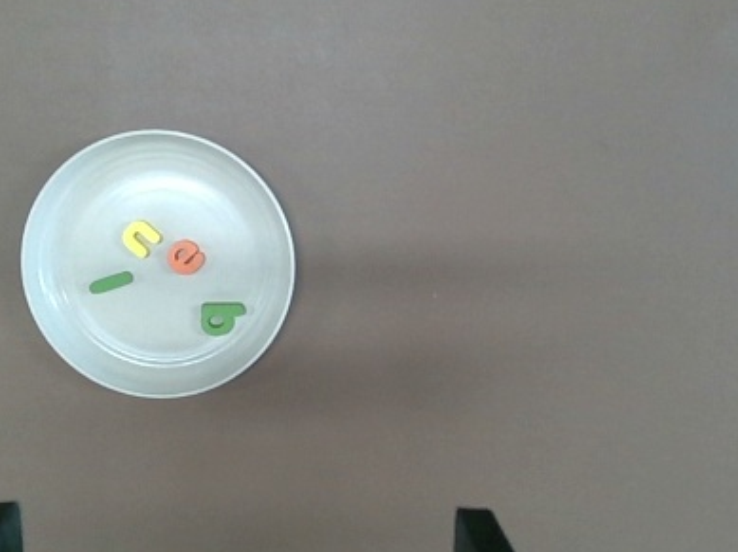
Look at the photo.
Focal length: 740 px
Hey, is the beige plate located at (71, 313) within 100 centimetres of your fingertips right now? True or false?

true

